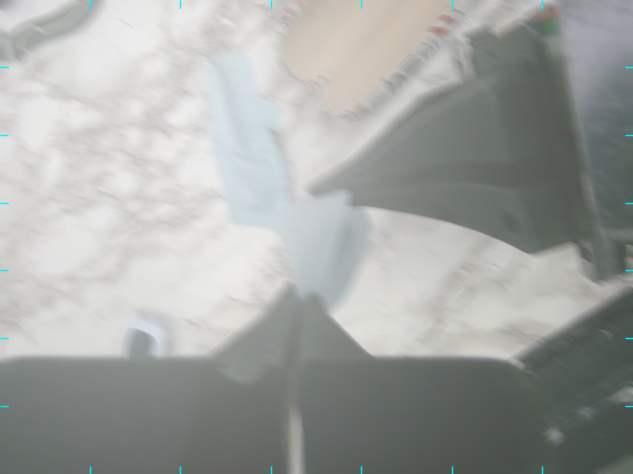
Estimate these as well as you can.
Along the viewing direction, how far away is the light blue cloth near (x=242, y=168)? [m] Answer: 0.331 m.
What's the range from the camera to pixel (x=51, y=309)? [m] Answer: 0.400 m.
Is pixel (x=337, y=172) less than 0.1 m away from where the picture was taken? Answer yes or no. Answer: No.
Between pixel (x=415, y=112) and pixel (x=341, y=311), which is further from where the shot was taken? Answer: Pixel (x=341, y=311).
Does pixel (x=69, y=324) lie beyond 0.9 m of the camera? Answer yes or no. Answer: No.
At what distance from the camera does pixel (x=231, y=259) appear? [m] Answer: 0.371 m.
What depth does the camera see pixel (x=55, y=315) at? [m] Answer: 0.402 m.
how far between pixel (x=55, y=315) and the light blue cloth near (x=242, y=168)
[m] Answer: 0.263 m.
